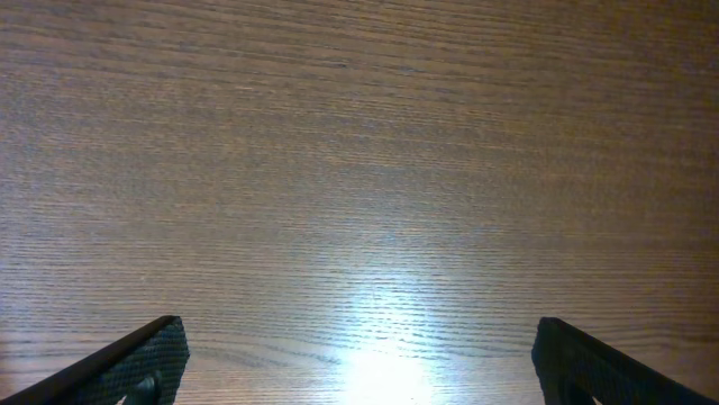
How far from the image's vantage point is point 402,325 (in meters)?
0.24

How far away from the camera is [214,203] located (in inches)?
7.72

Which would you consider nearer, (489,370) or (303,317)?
(303,317)

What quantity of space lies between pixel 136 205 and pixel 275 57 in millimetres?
106

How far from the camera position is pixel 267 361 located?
0.23m

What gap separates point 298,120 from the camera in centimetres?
19.0

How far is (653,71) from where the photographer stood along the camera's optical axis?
0.696ft

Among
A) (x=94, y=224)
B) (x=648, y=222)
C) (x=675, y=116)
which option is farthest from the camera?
(x=648, y=222)

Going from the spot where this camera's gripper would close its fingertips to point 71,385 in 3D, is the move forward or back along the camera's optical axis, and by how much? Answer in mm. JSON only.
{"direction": "back", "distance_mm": 35}

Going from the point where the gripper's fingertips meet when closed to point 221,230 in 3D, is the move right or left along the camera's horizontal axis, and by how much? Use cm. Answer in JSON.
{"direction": "left", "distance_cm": 7.4}

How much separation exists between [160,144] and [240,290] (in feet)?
0.30

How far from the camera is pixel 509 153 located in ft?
0.70

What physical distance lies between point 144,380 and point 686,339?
14.70 inches

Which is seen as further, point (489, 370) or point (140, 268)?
point (489, 370)

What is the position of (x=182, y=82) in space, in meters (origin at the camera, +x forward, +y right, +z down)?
(0.177, -0.085, -0.058)

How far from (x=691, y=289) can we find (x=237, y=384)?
33.1 centimetres

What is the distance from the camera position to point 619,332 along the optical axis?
270 mm

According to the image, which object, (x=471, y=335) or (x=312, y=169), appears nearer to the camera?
(x=312, y=169)

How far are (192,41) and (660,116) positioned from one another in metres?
0.27

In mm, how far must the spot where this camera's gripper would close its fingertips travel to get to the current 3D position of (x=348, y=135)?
123

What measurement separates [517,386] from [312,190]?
21.5 centimetres

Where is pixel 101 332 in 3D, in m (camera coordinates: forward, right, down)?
(0.208, -0.147, 0.076)

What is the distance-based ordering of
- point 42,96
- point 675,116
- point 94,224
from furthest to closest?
point 675,116
point 94,224
point 42,96

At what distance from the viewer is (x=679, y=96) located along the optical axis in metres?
0.22

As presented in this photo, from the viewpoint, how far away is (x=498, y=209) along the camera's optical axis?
8.81 inches

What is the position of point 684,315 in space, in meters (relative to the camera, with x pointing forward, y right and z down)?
(0.275, 0.250, 0.087)

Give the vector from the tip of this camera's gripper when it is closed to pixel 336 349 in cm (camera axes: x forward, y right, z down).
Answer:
(14.1, -1.3, 6.1)
